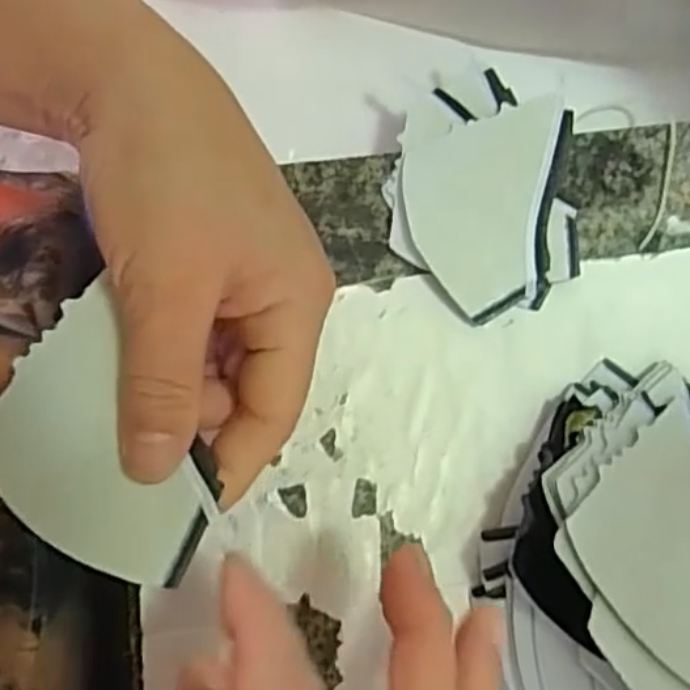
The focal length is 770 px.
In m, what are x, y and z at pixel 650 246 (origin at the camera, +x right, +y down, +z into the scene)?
(0.125, -0.041, 0.305)

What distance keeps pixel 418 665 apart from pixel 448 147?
7.66 inches

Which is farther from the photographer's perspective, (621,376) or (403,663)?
(621,376)

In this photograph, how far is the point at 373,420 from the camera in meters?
0.302

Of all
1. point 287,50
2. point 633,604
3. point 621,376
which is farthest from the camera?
point 287,50

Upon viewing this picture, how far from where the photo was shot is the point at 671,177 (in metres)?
0.310

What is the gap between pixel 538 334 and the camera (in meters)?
0.303

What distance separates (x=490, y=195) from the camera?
0.990ft

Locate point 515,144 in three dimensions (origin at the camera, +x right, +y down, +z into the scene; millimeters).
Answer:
(69, -82, 303)

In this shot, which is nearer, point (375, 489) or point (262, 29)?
point (375, 489)

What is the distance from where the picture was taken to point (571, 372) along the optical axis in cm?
30.0

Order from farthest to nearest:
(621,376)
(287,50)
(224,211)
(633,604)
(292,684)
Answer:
(287,50) > (621,376) > (633,604) > (224,211) > (292,684)

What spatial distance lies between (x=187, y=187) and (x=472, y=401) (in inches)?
5.64

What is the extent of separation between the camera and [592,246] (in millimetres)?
307

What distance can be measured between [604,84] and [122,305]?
24.6 cm

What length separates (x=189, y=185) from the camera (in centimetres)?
21.4

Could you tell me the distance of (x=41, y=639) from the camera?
0.361 meters

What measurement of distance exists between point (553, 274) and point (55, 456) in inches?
7.38

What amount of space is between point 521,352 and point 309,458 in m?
0.092

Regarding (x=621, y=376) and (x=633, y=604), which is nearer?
(x=633, y=604)

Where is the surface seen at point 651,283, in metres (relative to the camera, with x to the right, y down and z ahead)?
(0.125, -0.025, 0.304)

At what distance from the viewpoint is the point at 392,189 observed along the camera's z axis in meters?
0.311

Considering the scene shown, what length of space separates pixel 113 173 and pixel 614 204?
199 millimetres
